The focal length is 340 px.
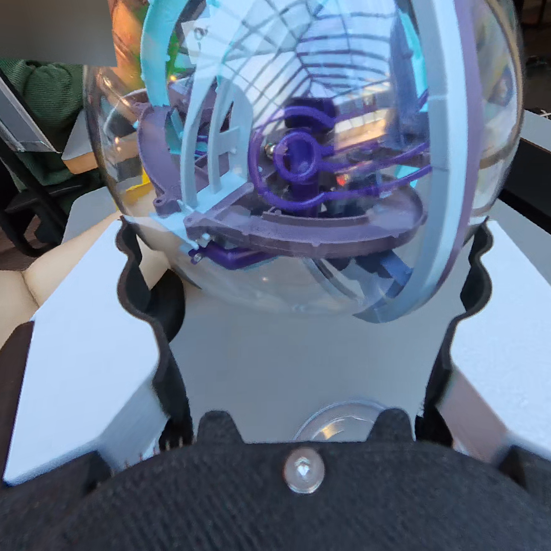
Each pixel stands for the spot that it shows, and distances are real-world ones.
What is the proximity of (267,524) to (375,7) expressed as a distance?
3.88 inches

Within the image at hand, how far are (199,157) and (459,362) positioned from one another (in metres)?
0.082

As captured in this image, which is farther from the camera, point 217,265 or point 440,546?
point 217,265

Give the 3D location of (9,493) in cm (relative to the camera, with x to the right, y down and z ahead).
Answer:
(-3.9, 3.2, 6.1)

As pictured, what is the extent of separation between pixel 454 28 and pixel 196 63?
6.4 cm

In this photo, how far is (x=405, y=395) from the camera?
0.950 feet

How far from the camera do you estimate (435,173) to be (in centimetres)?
7.6

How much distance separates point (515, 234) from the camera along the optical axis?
349 millimetres

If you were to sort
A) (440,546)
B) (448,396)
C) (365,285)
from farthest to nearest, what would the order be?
(365,285), (448,396), (440,546)

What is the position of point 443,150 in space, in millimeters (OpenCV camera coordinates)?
(38, -28, 72)

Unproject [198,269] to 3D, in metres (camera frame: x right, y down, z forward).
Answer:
(-0.024, -0.003, 0.114)

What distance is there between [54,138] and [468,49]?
751 mm

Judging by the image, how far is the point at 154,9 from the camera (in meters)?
0.090

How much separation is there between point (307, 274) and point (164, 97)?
65 mm

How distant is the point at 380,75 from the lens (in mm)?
75

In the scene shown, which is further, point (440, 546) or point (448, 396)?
point (448, 396)

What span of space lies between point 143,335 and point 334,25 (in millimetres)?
84

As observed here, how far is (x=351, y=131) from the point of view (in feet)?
0.268

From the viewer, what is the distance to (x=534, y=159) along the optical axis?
0.410 m

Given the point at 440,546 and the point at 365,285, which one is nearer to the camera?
the point at 440,546

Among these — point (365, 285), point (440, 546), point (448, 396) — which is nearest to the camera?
point (440, 546)

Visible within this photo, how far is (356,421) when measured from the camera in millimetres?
288

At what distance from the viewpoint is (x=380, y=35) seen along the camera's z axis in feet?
0.235
